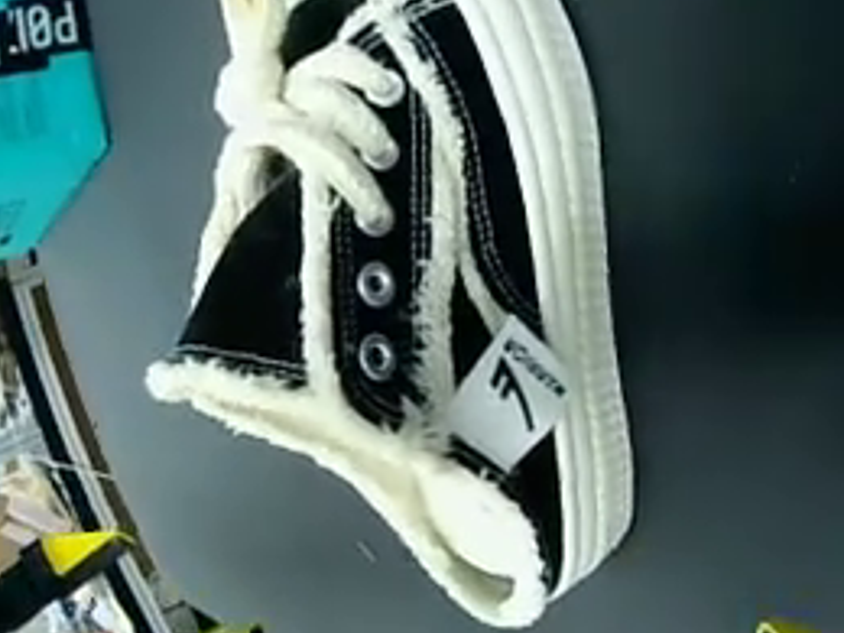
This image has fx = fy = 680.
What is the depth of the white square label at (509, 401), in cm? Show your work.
True size ≈ 3.7 cm
Edge pixels: (474, 451), (549, 348)
Size in pixels = √((549 − 474)² + (451 − 348)²) = 127 px
Depth = focal length × true size ÷ size in pixels = 680 × 3.7 ÷ 127 = 19.8 cm
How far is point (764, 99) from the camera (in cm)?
16.4
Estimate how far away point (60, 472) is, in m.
1.236
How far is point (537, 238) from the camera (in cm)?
19.2
